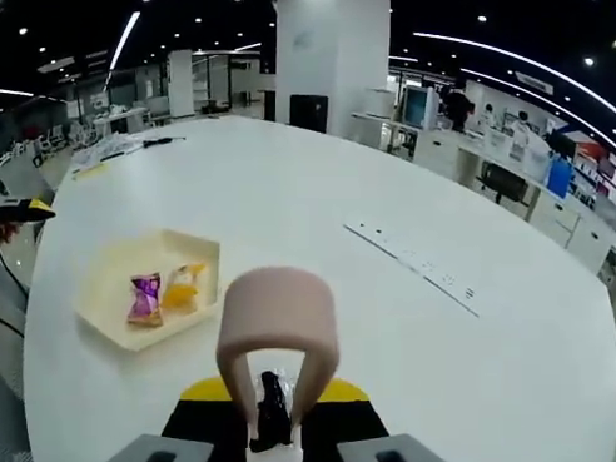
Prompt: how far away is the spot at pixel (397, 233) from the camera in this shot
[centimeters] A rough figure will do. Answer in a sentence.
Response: Seen from the camera, the spot at pixel (397, 233) lies at a depth of 49 cm.

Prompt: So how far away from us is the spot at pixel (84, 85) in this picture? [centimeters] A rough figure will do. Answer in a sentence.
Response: The camera is separated from the spot at pixel (84, 85) by 400 cm.

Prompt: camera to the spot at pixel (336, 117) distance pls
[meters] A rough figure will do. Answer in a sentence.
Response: Measured from the camera, the spot at pixel (336, 117) is 2.79 m away.

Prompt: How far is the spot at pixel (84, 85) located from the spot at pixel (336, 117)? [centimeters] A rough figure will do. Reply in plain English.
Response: Straight-line distance, the spot at pixel (84, 85) to the spot at pixel (336, 117): 625 cm.

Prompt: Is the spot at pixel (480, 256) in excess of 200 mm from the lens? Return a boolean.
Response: True

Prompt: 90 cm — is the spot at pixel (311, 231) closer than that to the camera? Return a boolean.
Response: True

